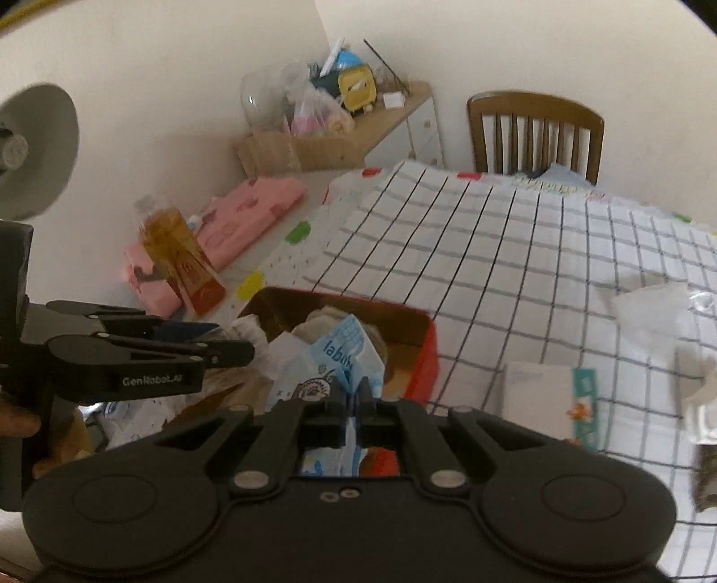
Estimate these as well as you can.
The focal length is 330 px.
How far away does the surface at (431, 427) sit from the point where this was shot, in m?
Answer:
About 0.079 m
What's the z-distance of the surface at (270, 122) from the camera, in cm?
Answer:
About 67.3 cm
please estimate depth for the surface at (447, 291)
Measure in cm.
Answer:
About 35.3 cm
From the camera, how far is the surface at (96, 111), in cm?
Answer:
About 43.1 cm
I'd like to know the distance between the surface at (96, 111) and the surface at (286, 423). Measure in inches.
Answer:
About 28.9 in
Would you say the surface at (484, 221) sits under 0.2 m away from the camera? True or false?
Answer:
False
